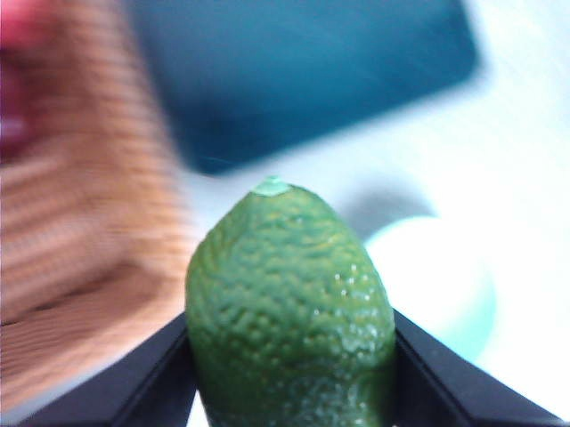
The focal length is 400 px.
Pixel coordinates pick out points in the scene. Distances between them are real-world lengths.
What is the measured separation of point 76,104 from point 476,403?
25.3 centimetres

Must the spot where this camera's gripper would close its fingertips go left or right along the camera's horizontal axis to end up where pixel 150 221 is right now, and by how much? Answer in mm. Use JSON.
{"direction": "left", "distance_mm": 78}

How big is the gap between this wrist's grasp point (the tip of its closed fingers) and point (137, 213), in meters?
0.143

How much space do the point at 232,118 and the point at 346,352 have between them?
0.794 feet

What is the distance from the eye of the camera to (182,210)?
0.283 m

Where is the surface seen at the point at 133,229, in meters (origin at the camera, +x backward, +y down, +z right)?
(-0.246, 0.009, -0.096)

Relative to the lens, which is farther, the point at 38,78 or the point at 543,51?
the point at 543,51

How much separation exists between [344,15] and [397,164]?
0.411 feet

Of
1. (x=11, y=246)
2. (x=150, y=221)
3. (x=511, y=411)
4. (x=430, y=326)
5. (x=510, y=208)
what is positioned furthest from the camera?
(x=510, y=208)

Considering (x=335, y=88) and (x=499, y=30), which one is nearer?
(x=335, y=88)

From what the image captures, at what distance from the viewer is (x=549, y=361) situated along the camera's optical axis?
362 mm

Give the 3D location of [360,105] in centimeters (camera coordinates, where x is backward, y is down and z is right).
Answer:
(-32.2, -8.7, 5.4)

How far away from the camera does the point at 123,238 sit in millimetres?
265

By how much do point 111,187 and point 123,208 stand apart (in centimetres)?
1.4

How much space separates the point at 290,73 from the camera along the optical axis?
30.7 cm

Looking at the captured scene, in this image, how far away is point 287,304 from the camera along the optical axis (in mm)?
77

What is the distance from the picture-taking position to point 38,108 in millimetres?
250

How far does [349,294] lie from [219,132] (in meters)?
0.232

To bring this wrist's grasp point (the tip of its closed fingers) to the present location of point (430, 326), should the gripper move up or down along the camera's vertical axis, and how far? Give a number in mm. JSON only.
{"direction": "down", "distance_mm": 62}

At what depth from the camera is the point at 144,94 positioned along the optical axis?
0.278m

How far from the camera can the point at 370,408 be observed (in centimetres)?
8.4

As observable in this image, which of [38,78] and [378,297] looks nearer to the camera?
[378,297]

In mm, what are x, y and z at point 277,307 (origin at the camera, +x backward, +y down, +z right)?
(-77, 18, -3)

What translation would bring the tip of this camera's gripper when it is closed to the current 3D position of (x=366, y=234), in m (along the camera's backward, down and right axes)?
(-0.197, -0.013, 0.058)

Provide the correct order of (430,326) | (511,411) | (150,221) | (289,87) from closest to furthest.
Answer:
(511,411)
(150,221)
(289,87)
(430,326)

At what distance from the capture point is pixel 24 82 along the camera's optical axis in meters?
0.240
